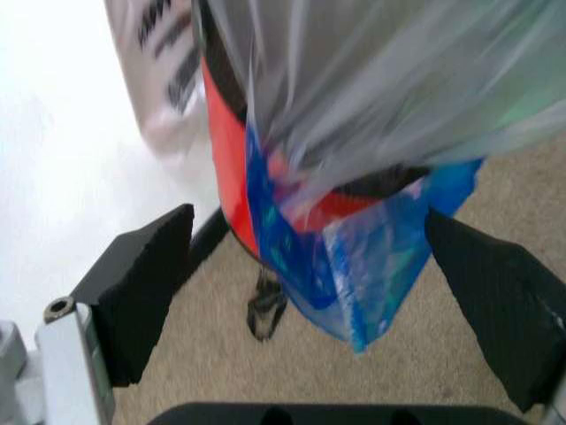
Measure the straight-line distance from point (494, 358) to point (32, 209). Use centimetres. They're about 42.7 centimetres apart.
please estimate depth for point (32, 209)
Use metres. Roughly 0.326 metres from the viewpoint.
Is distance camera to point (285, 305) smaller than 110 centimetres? Yep.
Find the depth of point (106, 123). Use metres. Approximately 0.347 metres.
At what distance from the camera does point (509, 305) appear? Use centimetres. The depth is 8.0 centimetres.
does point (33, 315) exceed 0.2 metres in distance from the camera Yep.
